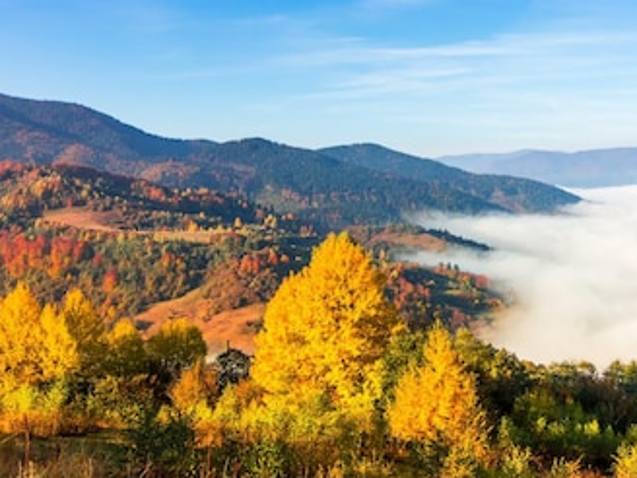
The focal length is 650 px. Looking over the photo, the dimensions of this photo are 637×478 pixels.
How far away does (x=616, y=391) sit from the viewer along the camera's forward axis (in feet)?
216

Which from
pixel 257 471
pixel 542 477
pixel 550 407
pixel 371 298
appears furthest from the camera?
pixel 550 407

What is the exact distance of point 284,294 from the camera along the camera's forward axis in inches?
1213

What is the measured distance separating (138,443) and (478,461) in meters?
6.40

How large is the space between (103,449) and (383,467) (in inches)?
329

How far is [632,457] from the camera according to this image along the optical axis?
105ft

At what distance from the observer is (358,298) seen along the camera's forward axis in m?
28.5

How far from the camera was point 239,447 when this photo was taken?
38.6 feet

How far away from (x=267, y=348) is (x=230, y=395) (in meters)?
5.73

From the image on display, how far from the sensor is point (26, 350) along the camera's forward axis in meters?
46.1

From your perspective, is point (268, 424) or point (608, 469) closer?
point (268, 424)

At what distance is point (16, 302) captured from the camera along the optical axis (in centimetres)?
4850

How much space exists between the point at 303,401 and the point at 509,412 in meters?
22.0

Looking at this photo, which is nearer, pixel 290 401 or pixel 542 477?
pixel 542 477

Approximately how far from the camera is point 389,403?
95.4ft

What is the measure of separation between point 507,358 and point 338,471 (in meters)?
53.5

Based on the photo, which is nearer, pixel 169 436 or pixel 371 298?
pixel 169 436

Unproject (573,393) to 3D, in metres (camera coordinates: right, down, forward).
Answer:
(24.49, 14.90, 60.66)

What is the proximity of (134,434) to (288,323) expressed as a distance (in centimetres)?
1859

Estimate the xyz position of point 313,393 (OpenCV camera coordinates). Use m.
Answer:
(-0.11, 6.41, 27.62)

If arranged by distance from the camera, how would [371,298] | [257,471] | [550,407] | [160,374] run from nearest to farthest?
[257,471] < [371,298] < [550,407] < [160,374]

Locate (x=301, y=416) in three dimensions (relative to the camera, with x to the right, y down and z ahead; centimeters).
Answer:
(-41, 521, 1959)

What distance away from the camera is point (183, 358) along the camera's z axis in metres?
71.9
